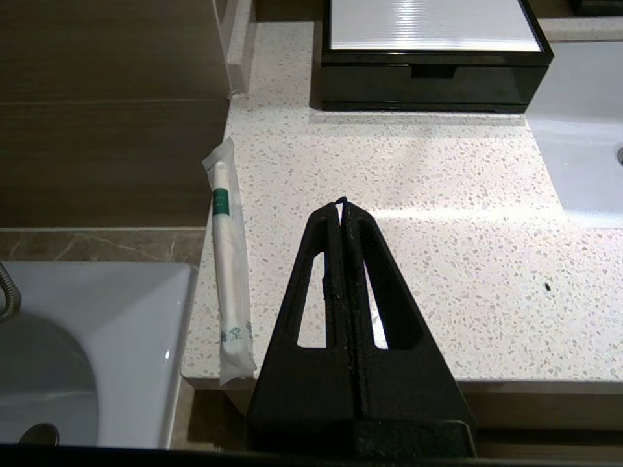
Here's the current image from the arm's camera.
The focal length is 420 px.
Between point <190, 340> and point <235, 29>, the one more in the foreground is point <190, 340>.
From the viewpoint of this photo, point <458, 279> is 0.339 m away.
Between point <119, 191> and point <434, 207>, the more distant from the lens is point <119, 191>.
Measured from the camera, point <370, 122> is 0.443 m away.
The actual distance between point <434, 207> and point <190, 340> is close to 0.235 m.
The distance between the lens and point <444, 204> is 0.382 m.
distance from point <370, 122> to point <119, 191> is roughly 0.376 m
